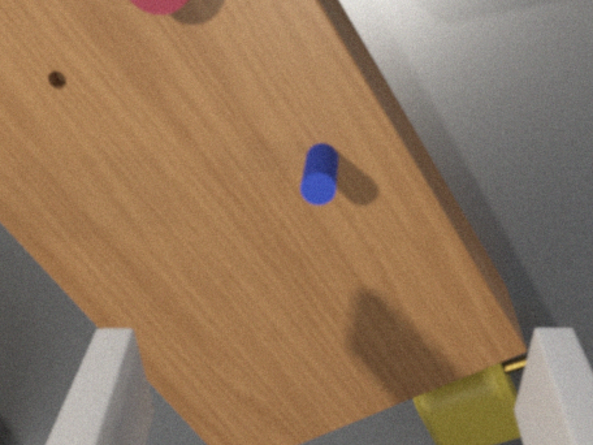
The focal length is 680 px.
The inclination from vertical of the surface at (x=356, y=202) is 90°.
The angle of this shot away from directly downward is 29°.
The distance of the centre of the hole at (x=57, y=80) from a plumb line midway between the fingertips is 75mm.
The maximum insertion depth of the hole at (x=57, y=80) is 5mm.
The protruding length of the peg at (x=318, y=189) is 18mm.
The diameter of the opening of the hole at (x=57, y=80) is 5mm.
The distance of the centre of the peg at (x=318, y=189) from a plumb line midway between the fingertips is 11mm.
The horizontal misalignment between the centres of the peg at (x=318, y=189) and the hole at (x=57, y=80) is 67mm.
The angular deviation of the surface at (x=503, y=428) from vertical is 89°.
